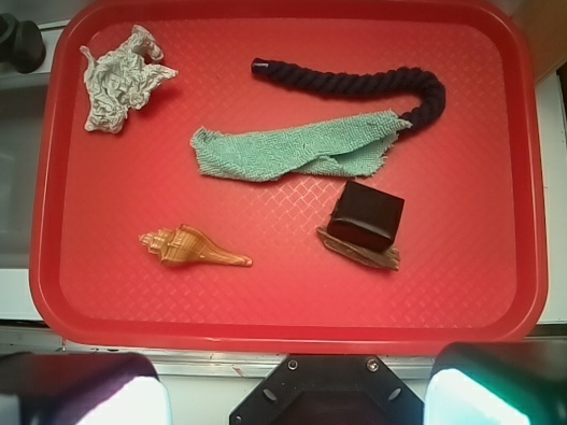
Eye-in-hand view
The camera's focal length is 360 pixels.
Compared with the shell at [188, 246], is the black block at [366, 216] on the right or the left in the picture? right
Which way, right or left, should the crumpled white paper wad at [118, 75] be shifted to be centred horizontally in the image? right
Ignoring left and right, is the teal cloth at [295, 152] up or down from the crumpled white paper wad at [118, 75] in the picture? down
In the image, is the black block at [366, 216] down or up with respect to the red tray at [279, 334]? up
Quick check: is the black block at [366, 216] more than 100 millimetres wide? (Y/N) N
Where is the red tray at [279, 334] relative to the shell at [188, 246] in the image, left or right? right
